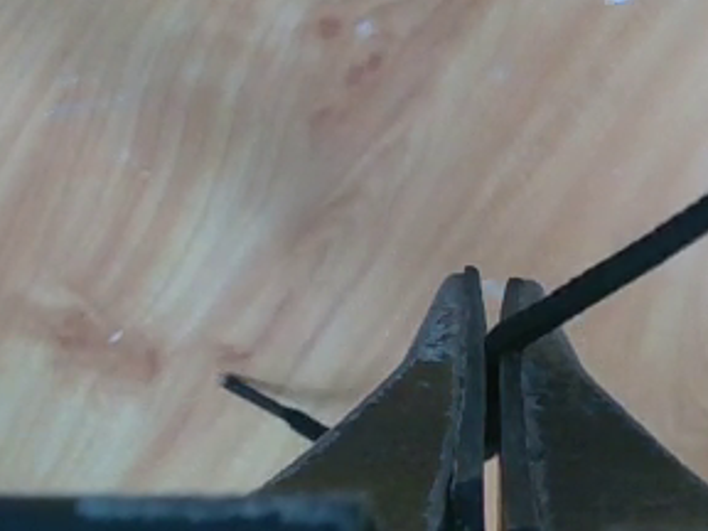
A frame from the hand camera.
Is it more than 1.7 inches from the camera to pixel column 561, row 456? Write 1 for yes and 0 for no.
1
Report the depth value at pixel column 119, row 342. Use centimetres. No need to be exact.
approximately 25 centimetres
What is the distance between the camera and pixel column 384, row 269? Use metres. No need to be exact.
approximately 0.23 metres
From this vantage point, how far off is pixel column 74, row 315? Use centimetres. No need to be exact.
approximately 25 centimetres
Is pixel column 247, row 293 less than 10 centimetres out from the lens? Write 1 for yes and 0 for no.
0
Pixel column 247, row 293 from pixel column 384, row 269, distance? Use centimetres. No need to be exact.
approximately 3 centimetres
